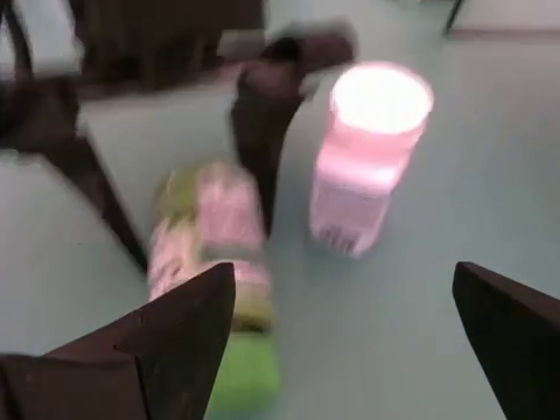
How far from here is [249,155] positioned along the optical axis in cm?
19.3

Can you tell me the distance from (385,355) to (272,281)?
0.064 meters

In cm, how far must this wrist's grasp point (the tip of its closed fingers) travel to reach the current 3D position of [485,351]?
4.0

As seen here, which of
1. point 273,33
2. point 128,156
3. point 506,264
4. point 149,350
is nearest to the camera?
point 149,350

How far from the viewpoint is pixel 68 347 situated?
6.3 centimetres

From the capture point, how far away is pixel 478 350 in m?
0.090

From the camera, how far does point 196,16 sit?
11.7 centimetres

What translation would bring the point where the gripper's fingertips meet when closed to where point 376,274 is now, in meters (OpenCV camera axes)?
(0.032, 0.014, 0.085)

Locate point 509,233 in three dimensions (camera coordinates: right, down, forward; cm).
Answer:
(13.2, 1.4, 20.8)

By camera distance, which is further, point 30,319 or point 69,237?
point 69,237

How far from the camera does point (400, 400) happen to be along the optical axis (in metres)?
0.157

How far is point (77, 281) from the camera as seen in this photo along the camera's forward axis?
0.189 metres

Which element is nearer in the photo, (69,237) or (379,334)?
(379,334)

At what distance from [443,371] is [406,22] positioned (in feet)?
1.021

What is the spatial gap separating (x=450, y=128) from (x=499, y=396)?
21.6cm

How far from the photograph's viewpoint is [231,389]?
0.449 feet

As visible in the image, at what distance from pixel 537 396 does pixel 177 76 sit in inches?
6.31

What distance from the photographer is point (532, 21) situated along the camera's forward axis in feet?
1.166

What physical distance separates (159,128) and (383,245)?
162mm

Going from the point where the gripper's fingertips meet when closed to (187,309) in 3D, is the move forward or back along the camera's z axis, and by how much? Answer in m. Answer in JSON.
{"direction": "back", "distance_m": 0.031}

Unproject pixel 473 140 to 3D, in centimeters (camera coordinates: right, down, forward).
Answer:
(13.4, -4.8, 25.4)

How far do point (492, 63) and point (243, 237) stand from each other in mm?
287

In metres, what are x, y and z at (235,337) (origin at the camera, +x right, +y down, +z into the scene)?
(-0.016, 0.045, 0.136)

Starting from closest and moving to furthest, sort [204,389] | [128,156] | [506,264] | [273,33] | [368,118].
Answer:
[204,389]
[368,118]
[506,264]
[128,156]
[273,33]

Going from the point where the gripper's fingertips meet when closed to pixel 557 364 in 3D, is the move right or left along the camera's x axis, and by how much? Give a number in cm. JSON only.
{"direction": "right", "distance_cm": 3.2}

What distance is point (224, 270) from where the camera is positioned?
0.332ft
